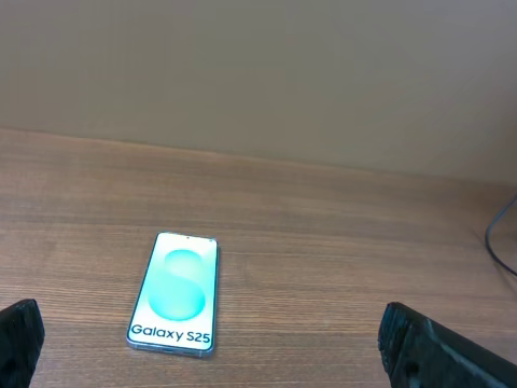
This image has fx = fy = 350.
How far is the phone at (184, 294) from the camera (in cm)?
31.4
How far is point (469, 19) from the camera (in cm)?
55.9
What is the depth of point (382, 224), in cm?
50.8
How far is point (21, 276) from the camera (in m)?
0.314
